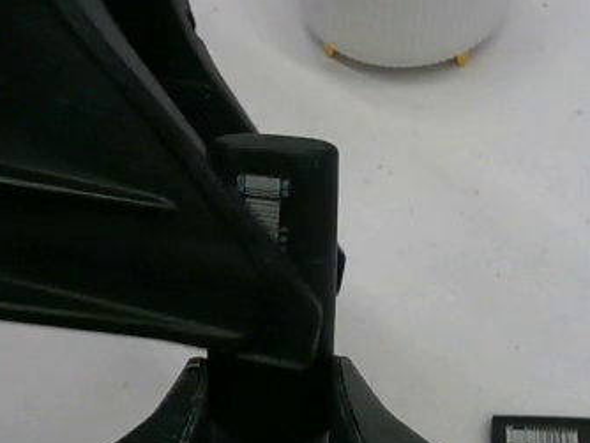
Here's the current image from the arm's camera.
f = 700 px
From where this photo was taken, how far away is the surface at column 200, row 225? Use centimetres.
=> approx. 12.2 cm
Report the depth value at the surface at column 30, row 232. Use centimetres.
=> approx. 12.3 cm
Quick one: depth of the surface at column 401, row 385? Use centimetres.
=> approx. 35.5 cm
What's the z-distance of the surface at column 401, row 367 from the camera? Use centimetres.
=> approx. 36.0 cm
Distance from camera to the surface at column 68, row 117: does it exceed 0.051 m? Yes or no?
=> yes
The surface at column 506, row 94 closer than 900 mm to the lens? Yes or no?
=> yes
